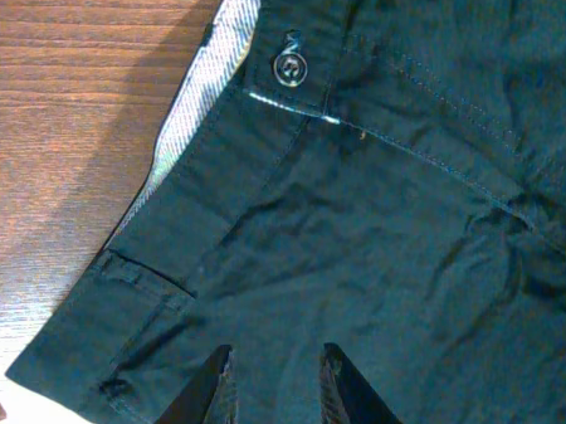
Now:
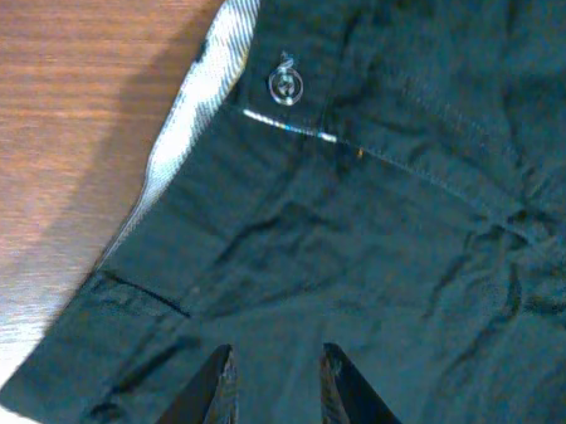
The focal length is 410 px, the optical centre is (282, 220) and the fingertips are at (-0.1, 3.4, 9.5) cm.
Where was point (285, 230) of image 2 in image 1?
[289, 212]
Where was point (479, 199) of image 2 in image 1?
[480, 182]
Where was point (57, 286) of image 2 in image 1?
[65, 266]
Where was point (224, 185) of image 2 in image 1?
[229, 166]
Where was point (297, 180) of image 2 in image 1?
[301, 162]
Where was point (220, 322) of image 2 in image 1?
[225, 301]
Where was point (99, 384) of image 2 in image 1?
[107, 361]
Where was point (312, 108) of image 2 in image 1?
[316, 91]
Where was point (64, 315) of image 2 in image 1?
[73, 294]
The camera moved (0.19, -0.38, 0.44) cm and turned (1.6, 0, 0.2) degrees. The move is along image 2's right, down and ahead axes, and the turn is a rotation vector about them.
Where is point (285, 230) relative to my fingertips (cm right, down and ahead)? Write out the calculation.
Match in image 1: (289, 212)
Lens distortion: small
Corrected for the turn = (289, 212) rotated by (-1.6, 0, -0.2) degrees = (289, 223)
Parallax in y = 223 - 230 = -7 px, too small to triangulate
Depth by eye ≈ 20.2 cm
Right of the camera = (x - centre x) * depth / focal length = (285 - 282) * 20.2 / 410 = 0.1 cm
Down from the camera = (y - centre y) * depth / focal length = (230 - 220) * 20.2 / 410 = 0.5 cm
Offset = (right, down, depth) - fingertips = (0.1, 0.5, 20.2) - (-0.1, 3.4, 9.5) = (0.2, -2.9, 10.7) cm
Between the fingers? no
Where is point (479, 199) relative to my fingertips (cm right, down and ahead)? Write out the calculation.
Match in image 1: (480, 182)
Lens distortion: small
Corrected for the turn = (480, 182) rotated by (-1.6, 0, -0.2) degrees = (479, 193)
Parallax in y = 193 - 199 = -6 px, too small to triangulate
Depth by eye ≈ 21.0 cm
Right of the camera = (x - centre x) * depth / focal length = (479 - 282) * 21.0 / 410 = 10.1 cm
Down from the camera = (y - centre y) * depth / focal length = (199 - 220) * 21.0 / 410 = -1.1 cm
Offset = (right, down, depth) - fingertips = (10.1, -1.1, 21.0) - (-0.1, 3.4, 9.5) = (10.2, -4.5, 11.5) cm
Between the fingers? no
